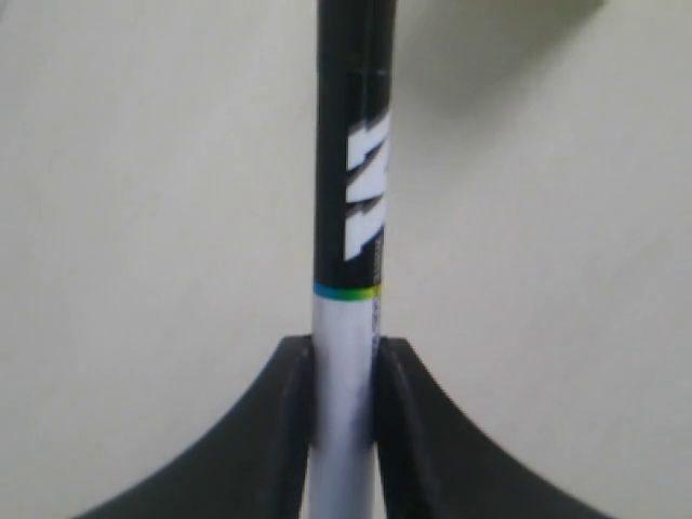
I want to know how far pixel 454,366 is from the camera. Answer: That's 206 mm.
Figure out the depth difference between pixel 149,276 and the closer pixel 349,167 Answer: About 174 mm further away.
Depth of the marker located at 347,216 from the viewer? Answer: Roughly 93 mm.
